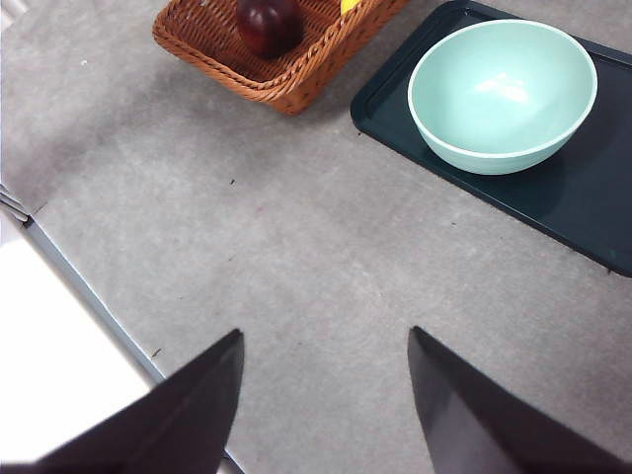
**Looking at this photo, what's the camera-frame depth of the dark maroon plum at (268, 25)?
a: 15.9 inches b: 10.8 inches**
a: 15.9 inches

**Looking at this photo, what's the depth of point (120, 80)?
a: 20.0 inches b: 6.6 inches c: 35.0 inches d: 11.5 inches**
a: 20.0 inches

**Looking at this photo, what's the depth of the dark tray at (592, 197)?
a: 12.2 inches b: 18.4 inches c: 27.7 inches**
a: 12.2 inches

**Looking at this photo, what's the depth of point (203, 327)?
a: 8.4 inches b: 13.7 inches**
b: 13.7 inches

